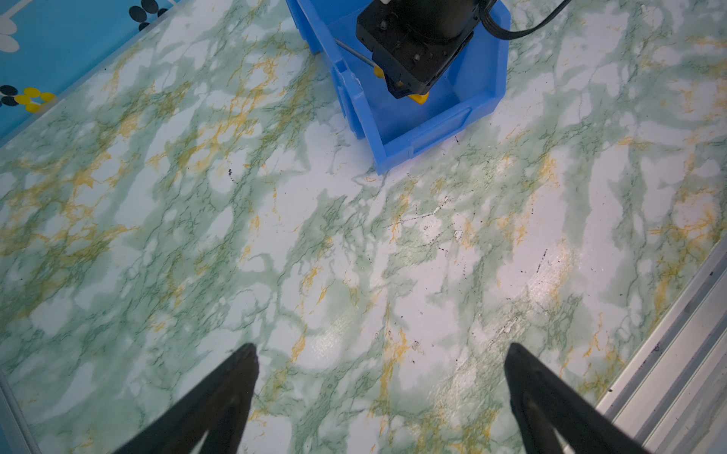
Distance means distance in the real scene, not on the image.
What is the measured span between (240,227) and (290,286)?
3.68 inches

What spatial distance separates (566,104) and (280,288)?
1.330ft

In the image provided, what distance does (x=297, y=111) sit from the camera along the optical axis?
0.334m

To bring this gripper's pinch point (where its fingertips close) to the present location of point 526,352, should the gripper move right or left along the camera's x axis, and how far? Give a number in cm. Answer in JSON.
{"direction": "right", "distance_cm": 5.1}

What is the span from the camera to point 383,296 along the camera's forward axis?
0.284m

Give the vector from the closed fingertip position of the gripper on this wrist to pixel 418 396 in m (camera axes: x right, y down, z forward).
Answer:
(0.045, 0.127, 0.169)

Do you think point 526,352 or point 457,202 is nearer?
point 526,352

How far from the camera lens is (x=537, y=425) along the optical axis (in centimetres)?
7.9

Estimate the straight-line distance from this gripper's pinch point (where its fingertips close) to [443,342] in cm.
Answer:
20.8

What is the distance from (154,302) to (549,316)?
443 millimetres

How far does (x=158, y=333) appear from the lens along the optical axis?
0.288 m

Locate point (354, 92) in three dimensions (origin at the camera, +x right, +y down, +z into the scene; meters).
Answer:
(-0.018, -0.091, 0.207)

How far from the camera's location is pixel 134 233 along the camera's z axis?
1.018ft

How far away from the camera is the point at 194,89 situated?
1.134 feet

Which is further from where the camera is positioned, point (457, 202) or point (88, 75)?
point (88, 75)

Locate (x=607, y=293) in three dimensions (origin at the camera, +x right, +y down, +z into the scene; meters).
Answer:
(0.249, 0.082, 0.274)

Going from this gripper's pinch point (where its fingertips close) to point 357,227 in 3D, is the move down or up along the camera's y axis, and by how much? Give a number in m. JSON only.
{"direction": "up", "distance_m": 0.035}

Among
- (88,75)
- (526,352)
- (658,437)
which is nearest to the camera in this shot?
(526,352)

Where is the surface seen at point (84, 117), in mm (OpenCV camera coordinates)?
(-394, -119, 342)

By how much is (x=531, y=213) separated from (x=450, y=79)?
183mm

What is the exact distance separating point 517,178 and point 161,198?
438 mm

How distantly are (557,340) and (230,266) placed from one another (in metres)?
0.370

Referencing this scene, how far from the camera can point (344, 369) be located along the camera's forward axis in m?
0.271

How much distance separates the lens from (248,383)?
9.2cm

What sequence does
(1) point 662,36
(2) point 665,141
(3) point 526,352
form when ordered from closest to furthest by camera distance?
1. (3) point 526,352
2. (2) point 665,141
3. (1) point 662,36

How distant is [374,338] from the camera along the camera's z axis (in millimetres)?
276

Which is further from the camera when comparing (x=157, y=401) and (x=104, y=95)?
(x=104, y=95)
